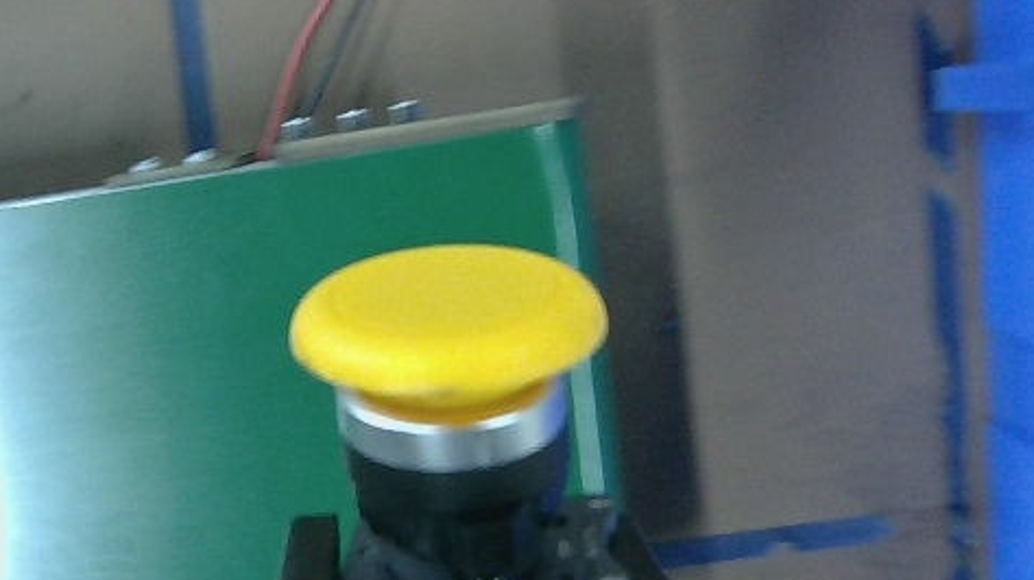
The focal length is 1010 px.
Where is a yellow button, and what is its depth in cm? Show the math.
Pixel: (448, 330)
Edge pixels: (291, 332), (603, 332)
Span in the image = 603 - 291 = 312 px
Real span: about 4.2 cm
Depth = focal length * real span / span in the image = 1010 * 4.2 / 312 = 13.6 cm
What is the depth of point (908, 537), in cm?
34.9
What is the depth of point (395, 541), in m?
0.134
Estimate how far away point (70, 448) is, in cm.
27.3
